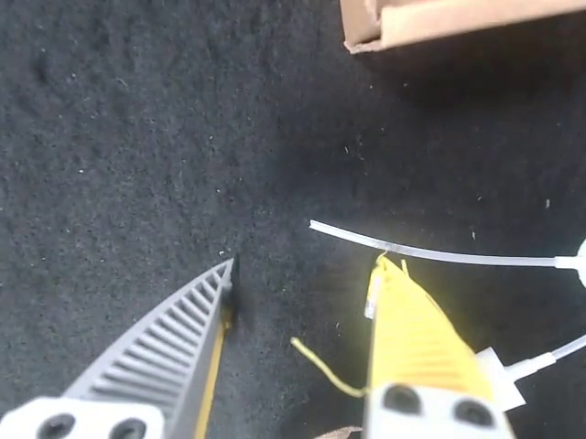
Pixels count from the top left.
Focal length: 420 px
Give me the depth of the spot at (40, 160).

~0.151 m

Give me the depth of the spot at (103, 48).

~0.140 m

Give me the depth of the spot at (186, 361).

~0.091 m

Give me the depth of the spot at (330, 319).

~0.168 m

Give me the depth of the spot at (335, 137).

~0.147 m

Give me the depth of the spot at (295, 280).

~0.163 m

